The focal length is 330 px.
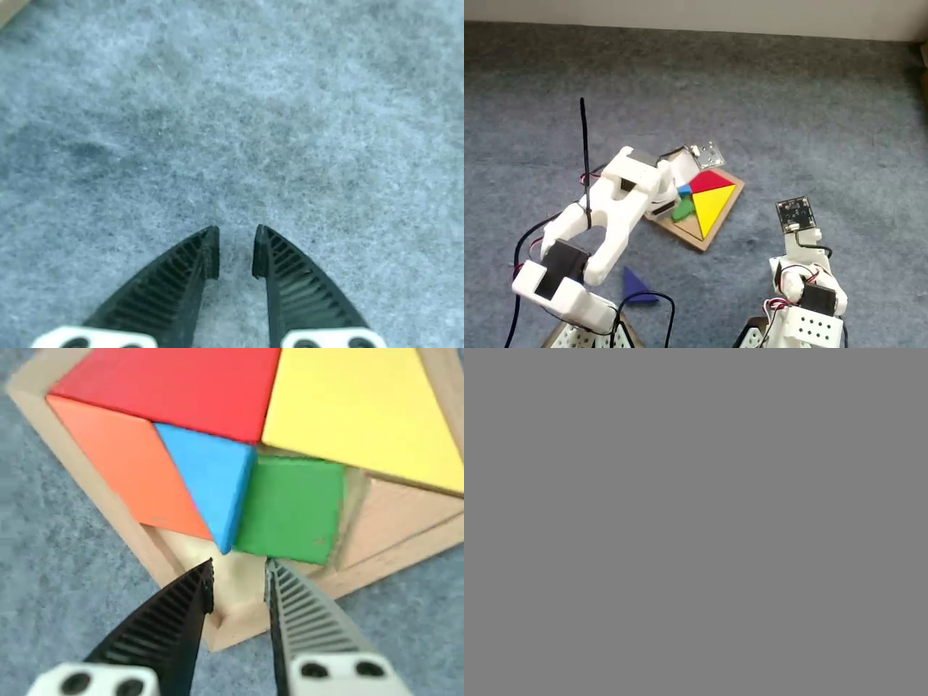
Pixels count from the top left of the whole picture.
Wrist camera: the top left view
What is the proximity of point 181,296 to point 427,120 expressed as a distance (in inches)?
4.73

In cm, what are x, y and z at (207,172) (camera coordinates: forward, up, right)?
(12.2, 0.1, -1.3)

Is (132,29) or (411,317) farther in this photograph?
(411,317)

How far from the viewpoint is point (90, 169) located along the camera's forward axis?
0.114 meters

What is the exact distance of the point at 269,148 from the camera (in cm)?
12.5

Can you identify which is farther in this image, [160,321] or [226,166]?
[226,166]

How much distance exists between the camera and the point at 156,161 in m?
0.118

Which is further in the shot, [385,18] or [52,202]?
[385,18]

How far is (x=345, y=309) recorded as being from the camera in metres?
0.084

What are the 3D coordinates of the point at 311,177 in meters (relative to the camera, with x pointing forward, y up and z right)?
(0.128, -0.001, 0.028)

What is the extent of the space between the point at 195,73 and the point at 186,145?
2.7 centimetres

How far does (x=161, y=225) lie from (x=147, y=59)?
60 mm

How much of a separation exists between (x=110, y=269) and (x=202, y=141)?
0.056 meters

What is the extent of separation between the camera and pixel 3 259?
11.1cm

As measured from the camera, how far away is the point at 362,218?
0.436ft

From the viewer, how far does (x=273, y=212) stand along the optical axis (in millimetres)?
127

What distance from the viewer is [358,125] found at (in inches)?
5.18

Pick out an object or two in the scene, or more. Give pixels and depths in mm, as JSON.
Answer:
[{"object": "carpeted worktop", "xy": [290, 109], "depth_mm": 126}]
